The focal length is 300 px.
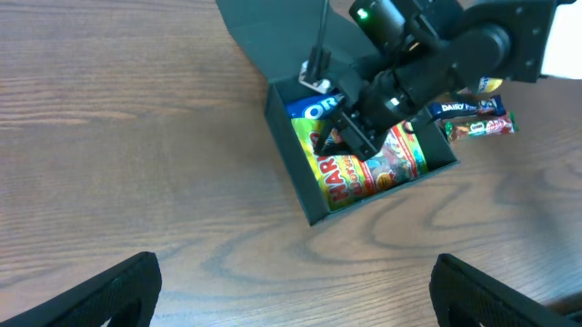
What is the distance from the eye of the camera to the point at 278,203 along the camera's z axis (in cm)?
40.1

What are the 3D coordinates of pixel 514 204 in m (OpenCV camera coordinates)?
(0.353, 0.064, 0.466)

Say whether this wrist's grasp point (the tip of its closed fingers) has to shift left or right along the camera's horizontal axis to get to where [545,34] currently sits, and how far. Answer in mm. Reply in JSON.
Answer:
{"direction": "right", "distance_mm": 164}

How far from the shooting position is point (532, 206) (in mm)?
470

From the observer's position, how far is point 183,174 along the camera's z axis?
1.288 ft

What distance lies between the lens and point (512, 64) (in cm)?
21.1

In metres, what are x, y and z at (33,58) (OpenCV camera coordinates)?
(-0.365, -0.149, 0.411)

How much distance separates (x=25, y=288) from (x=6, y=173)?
141 mm

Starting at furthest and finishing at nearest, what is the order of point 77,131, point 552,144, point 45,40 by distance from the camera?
point 552,144 > point 45,40 > point 77,131

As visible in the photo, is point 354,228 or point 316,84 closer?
point 316,84

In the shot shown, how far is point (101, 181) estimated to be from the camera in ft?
1.221

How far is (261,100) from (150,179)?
0.633 feet

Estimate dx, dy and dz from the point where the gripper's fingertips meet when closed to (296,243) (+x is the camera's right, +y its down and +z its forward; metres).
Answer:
(0.005, 0.070, 0.292)

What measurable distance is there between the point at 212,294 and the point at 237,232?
0.079m

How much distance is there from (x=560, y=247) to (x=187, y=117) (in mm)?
600

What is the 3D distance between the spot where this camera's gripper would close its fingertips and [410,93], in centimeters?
24.6

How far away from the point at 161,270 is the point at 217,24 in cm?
38.3

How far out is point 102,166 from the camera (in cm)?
37.8

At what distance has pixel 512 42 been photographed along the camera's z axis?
206 millimetres

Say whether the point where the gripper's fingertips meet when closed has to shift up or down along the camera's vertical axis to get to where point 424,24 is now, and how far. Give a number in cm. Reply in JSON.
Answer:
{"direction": "up", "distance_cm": 15.0}

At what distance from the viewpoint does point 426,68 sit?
0.863 ft

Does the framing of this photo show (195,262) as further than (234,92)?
No

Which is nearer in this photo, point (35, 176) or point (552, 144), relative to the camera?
point (35, 176)

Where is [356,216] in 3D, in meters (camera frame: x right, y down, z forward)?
(0.090, 0.073, 0.414)

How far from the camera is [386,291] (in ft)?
1.269

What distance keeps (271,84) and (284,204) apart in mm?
159

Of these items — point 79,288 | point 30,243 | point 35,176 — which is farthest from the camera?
point 35,176
